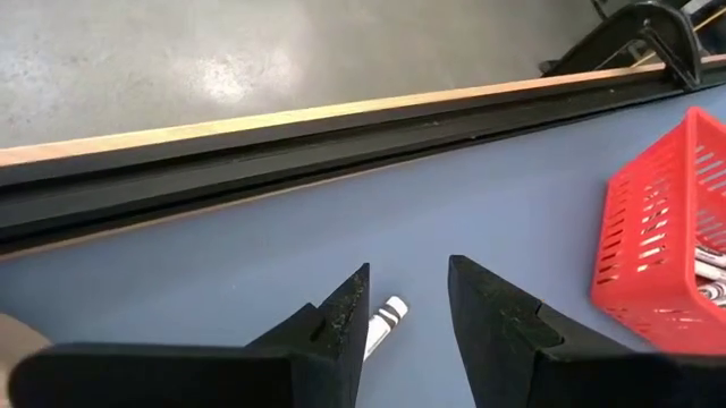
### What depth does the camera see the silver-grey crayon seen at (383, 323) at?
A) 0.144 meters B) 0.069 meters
A) 0.144 meters

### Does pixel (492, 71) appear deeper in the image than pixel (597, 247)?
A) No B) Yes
B) Yes

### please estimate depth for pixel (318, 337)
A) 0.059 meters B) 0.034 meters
A) 0.059 meters

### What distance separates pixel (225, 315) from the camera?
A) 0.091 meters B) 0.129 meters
B) 0.129 meters

